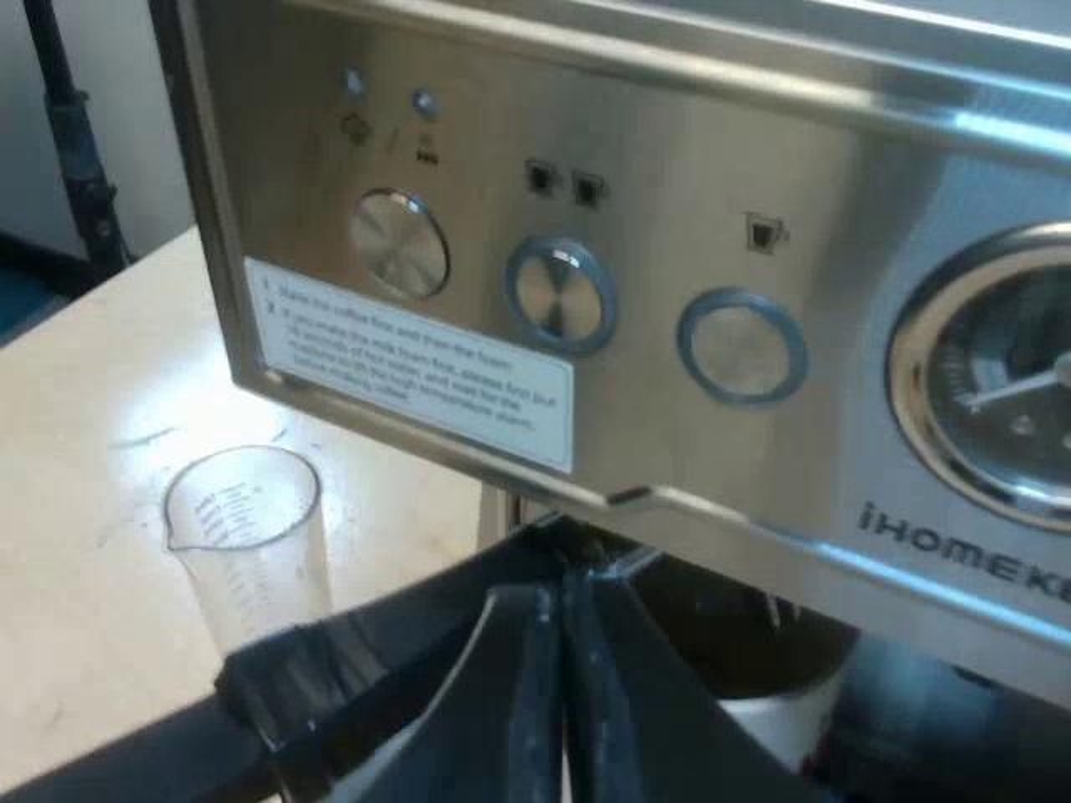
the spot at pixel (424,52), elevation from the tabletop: 0.303m
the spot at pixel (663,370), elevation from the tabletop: 0.261m
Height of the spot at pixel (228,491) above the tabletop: 0.099m
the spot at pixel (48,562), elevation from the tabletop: 0.000m
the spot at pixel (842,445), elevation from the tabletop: 0.258m
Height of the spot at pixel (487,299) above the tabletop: 0.264m
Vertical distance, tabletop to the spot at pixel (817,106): 0.308m
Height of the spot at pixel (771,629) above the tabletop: 0.149m
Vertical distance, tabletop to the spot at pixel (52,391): 0.000m
